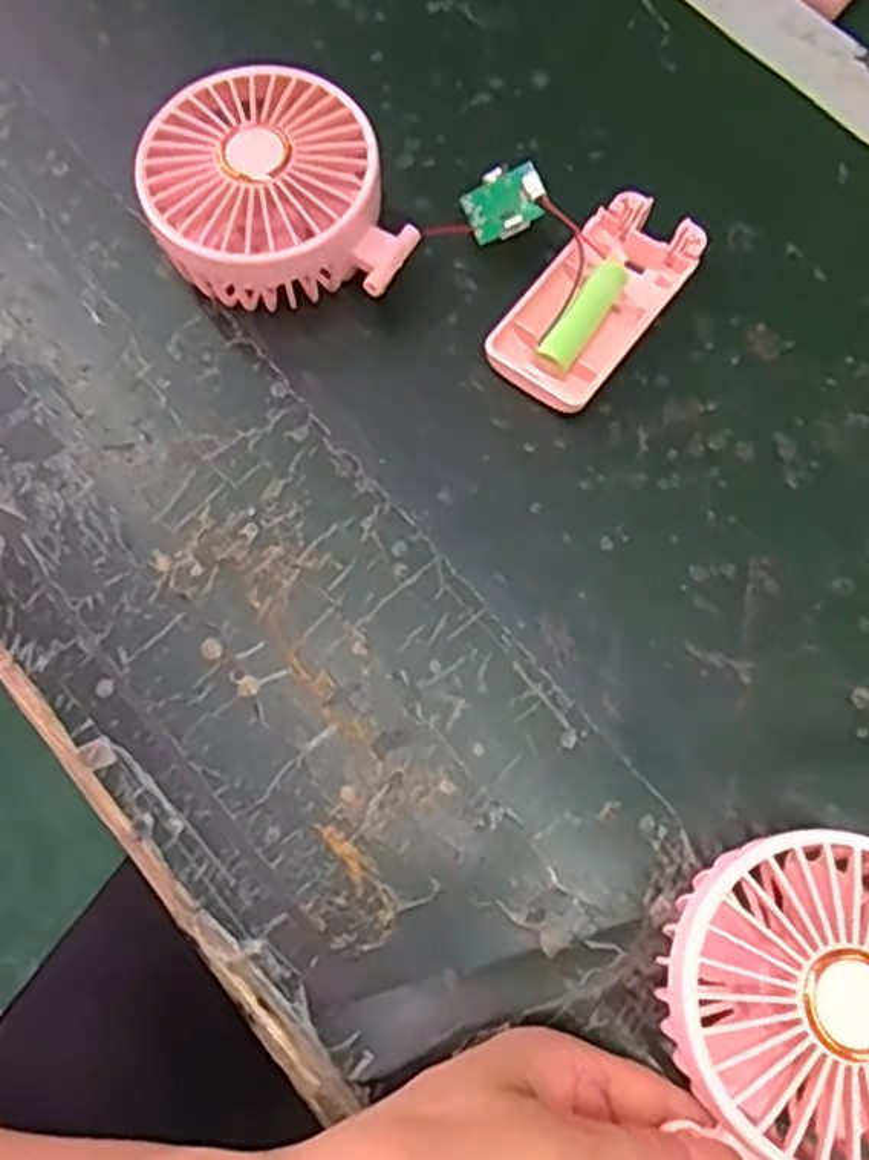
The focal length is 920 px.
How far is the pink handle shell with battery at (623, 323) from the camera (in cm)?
35.6
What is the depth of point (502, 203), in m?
0.352
